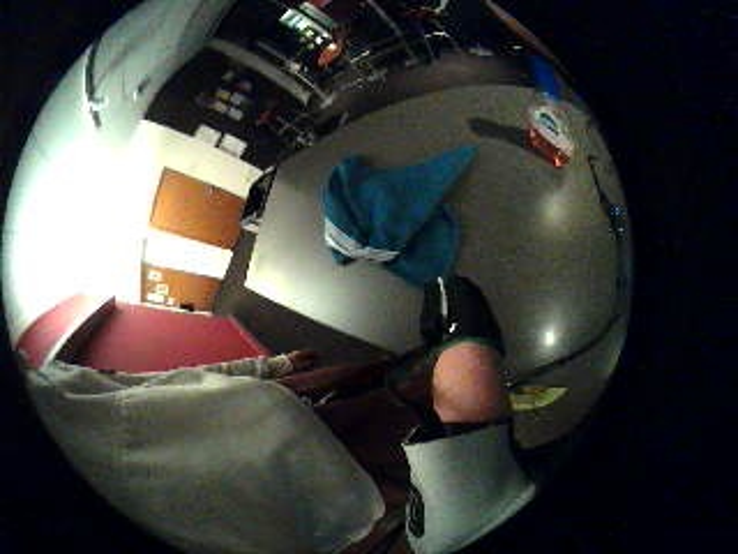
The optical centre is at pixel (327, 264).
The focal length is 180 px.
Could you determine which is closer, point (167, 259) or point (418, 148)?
point (418, 148)

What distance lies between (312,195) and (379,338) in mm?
466

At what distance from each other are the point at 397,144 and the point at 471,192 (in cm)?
22.6

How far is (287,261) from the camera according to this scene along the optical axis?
573 mm

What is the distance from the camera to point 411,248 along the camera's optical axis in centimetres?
29.8

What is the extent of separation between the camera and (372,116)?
451 mm

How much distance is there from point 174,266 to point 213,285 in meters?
1.052

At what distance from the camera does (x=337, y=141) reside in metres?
0.538

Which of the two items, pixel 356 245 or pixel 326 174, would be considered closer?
pixel 356 245

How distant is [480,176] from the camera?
23.0 centimetres

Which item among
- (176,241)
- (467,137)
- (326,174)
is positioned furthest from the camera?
(176,241)

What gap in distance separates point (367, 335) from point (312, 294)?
18.5 centimetres

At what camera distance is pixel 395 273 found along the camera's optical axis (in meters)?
0.304

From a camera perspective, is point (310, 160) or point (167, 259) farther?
point (167, 259)

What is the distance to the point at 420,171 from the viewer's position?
0.299 meters

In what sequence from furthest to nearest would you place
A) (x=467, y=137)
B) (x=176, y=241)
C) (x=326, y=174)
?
(x=176, y=241)
(x=326, y=174)
(x=467, y=137)

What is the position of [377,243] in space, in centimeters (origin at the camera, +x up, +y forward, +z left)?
(4.0, 32.1, -9.1)

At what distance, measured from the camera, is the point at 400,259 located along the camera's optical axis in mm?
308

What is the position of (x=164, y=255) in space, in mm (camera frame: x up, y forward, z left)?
(214, 2985, 3505)

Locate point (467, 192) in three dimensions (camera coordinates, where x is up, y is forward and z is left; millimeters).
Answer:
(127, 249, -245)

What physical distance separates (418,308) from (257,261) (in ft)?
2.171

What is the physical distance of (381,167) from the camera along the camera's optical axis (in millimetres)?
387

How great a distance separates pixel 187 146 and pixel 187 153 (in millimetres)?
134
